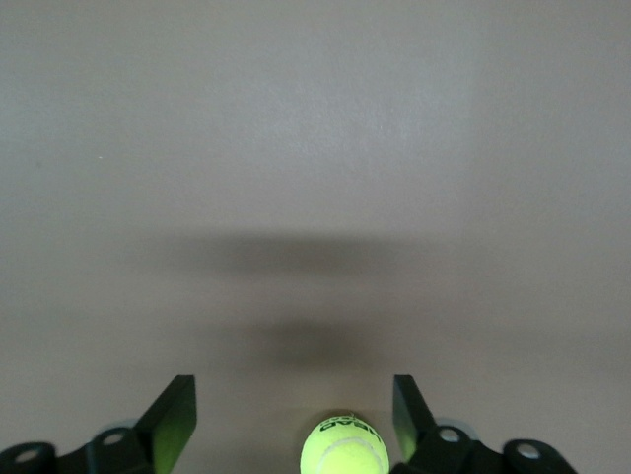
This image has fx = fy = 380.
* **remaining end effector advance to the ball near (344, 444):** 3.9 in
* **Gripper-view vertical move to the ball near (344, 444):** down
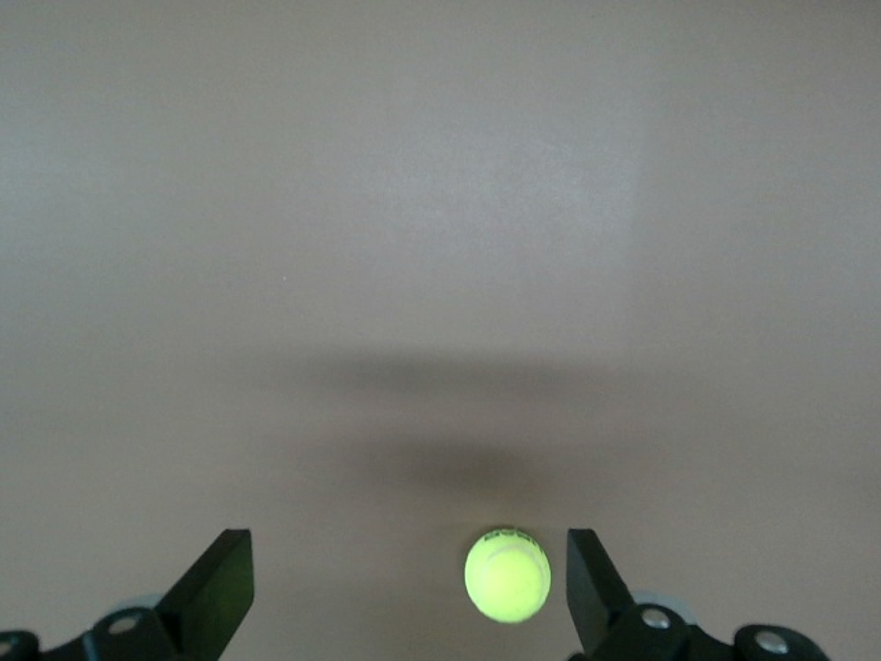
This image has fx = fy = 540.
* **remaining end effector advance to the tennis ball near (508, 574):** 8.5 in
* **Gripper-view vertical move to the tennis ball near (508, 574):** down
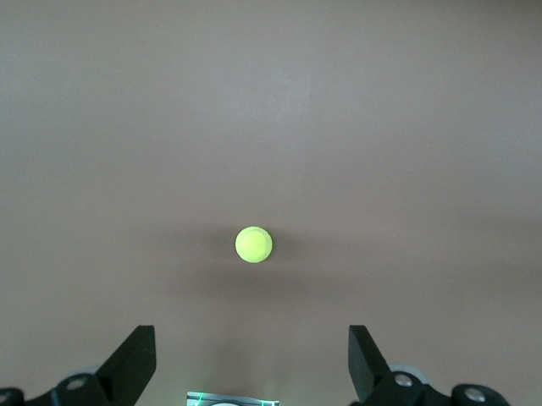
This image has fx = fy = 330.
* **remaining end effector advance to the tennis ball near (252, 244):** 15.9 in
